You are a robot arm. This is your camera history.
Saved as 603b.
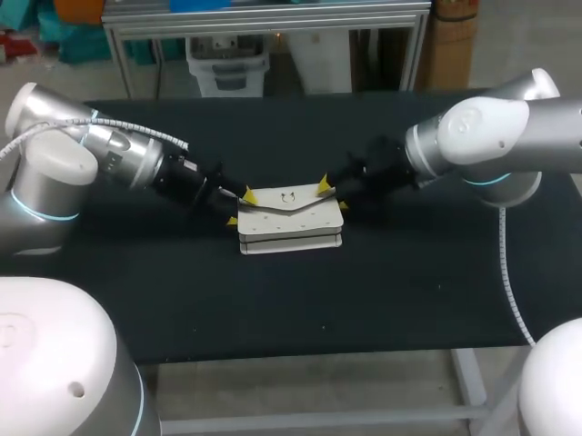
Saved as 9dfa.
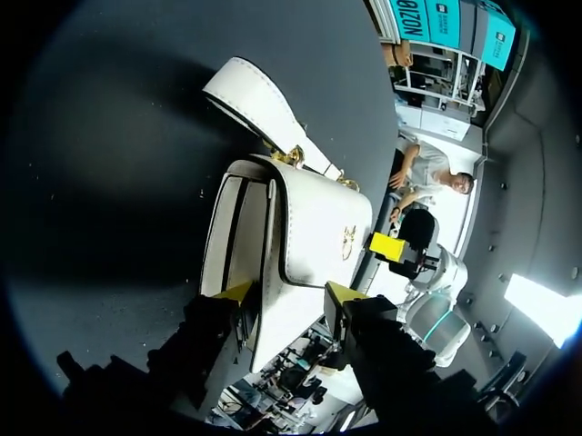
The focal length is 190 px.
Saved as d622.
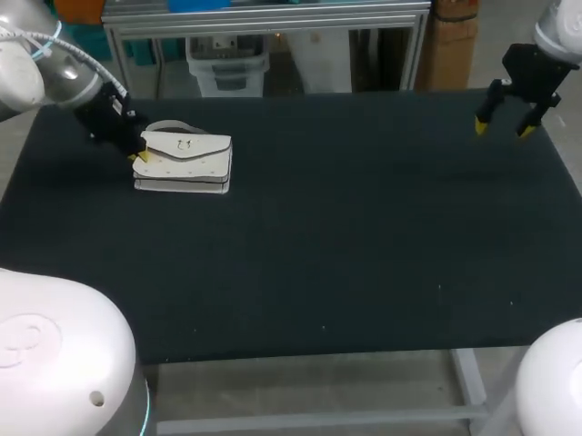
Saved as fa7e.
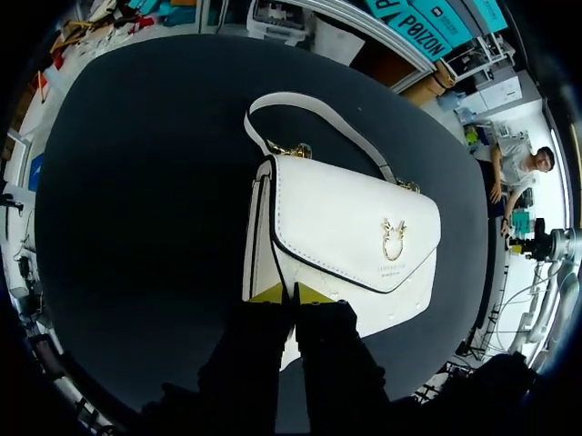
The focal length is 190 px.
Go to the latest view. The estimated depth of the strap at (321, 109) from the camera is 7.0 inches.
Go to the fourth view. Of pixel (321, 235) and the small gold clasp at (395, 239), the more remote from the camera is the small gold clasp at (395, 239).
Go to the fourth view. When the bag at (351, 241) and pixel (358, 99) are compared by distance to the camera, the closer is the bag at (351, 241).
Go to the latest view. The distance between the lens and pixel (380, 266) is 5.1 inches.
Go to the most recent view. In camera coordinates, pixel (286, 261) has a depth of 4.2 inches.
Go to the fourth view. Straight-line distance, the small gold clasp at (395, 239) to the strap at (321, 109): 5.7 inches.
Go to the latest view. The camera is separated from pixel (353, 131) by 7.6 inches.
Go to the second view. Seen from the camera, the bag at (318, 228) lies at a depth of 4.7 inches.
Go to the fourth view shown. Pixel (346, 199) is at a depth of 4.9 inches.
